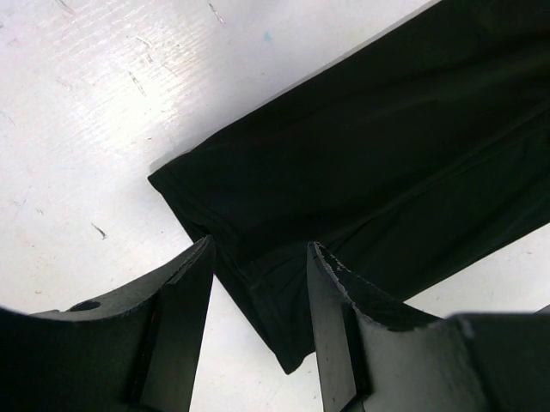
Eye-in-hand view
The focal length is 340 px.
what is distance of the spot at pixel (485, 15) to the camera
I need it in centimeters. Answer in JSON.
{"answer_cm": 22.2}

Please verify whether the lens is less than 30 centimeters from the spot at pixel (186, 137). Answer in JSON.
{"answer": true}

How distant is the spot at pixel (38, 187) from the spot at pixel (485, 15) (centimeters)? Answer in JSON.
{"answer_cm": 32.1}

